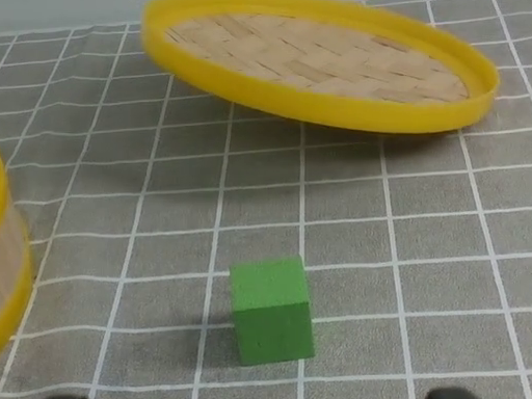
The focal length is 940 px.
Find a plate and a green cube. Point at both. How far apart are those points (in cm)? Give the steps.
Plate: at (323, 61), depth ~ 62.7 cm
Green cube: at (267, 282), depth ~ 42.7 cm
Difference across the image ~ 14.2 cm
Depth difference = 62.7 - 42.7 = 20.0 cm
Distance = sqrt(difference across the image**2 + depth difference**2) = sqrt(14.2**2 + 20.0**2) = 24.5 cm
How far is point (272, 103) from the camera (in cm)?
49.0
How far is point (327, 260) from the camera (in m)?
0.49
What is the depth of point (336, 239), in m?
0.50
